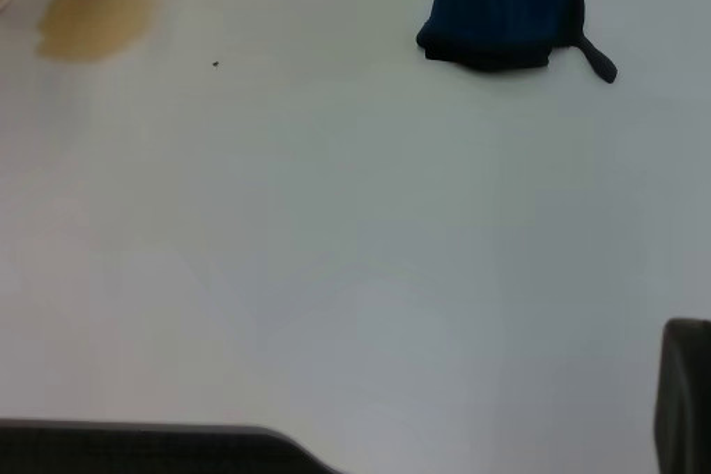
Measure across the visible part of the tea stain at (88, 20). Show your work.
Real size ≈ 7.7 cm
Edges: (41, 20), (151, 20)
Size in the image = 151 - 41 = 110 px
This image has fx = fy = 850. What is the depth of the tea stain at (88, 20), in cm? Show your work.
Distance from the camera = focal length × real size / size in the image = 850 × 7.7 / 110 = 59.5 cm
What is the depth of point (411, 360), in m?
0.476
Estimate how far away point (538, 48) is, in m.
0.578
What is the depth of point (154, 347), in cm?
48.1
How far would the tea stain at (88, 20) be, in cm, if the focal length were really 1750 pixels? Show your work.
Distance from the camera = focal length × real size / size in the image = 1750 × 7.7 / 110 = 122.5 cm
